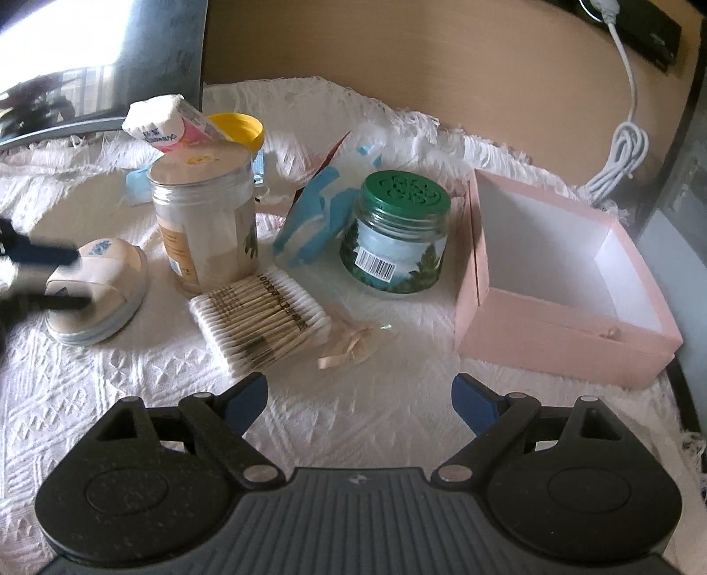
the open pink box at 561,283 distance from lens (inches): 12.0
the yellow cup at 241,126 distance from lens (inches): 10.3
estimated depth of the blue-white pouch at 318,217 (inches): 9.3
camera-to-green-lidded jar at 398,235 distance (inches): 8.5
estimated depth of the tissue pack at 166,124 (inches): 6.6
sensor-to-round beige pad tin at 100,290 distance (inches): 7.2
